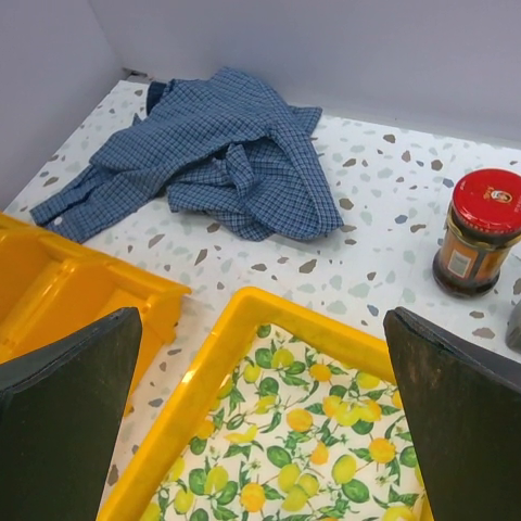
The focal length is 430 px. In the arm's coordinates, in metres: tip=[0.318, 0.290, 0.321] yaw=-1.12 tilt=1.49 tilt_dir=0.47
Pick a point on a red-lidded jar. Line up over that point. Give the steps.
Red-lidded jar: at (493, 206)
Where the gripper would land: (326, 465)
Error right in the image ≈ 0.159 m
Error up in the image ≈ 0.168 m
Image right, in the arm's axes = (cos(yaw), sin(yaw)) = (cos(-1.12), sin(-1.12)) = (0.436, -0.900)
Image up, in the arm's axes = (-sin(yaw), cos(yaw)) = (0.900, 0.436)
Move = error right · image right + error up · image up = 0.159 · (0.436, -0.900) + 0.168 · (0.900, 0.436) = (0.221, -0.070) m
New position = tip + move = (0.318, 0.290) + (0.221, -0.070) = (0.539, 0.220) m
Distance to move = √(0.221² + (-0.070)²) = 0.232 m
Lined up before the move (within 0.02 m)? 0.232 ≥ 0.02, so no
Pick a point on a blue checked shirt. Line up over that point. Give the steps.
Blue checked shirt: at (220, 145)
Where the gripper would land: (326, 465)
Error right in the image ≈ -0.098 m
Error up in the image ≈ 0.364 m
Image right, in the arm's axes = (cos(yaw), sin(yaw)) = (cos(-1.12), sin(-1.12)) = (0.436, -0.900)
Image up, in the arm's axes = (-sin(yaw), cos(yaw)) = (0.900, 0.436)
Move = error right · image right + error up · image up = -0.098 · (0.436, -0.900) + 0.364 · (0.900, 0.436) = (0.285, 0.247) m
New position = tip + move = (0.318, 0.290) + (0.285, 0.247) = (0.603, 0.537) m
Distance to move = √(0.285² + 0.247²) = 0.377 m
Lined up before the move (within 0.02 m)? 0.377 ≥ 0.02, so no
